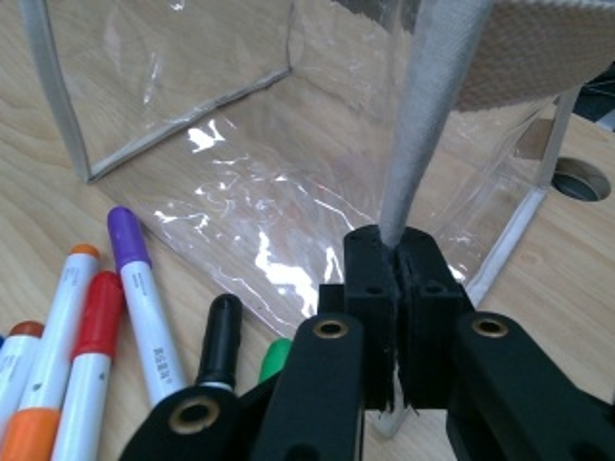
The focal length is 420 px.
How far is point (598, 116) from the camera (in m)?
1.567
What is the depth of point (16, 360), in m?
0.177
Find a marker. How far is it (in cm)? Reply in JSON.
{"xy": [83, 404], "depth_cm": 16.7}
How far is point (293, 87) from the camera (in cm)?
35.9
